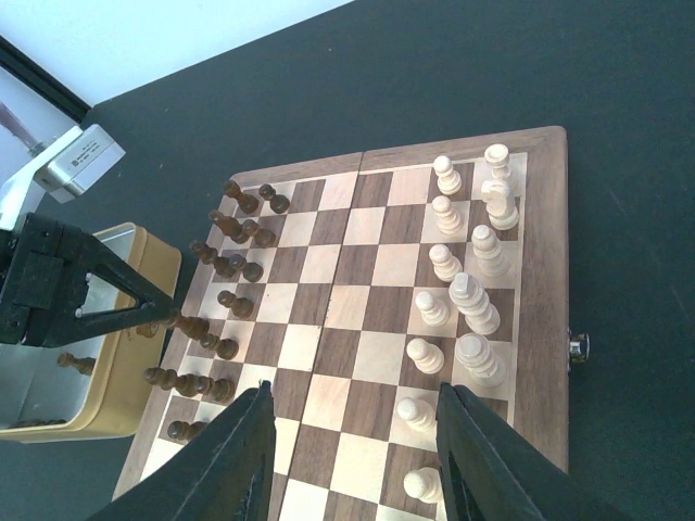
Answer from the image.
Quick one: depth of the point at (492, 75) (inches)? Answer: Approximately 14 inches.
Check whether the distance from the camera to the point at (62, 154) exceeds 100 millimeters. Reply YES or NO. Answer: YES
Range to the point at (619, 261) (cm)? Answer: 24 centimeters or so.
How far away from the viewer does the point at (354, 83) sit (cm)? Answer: The point at (354, 83) sits about 42 centimeters away.
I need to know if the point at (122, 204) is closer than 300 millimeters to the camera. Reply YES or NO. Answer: NO
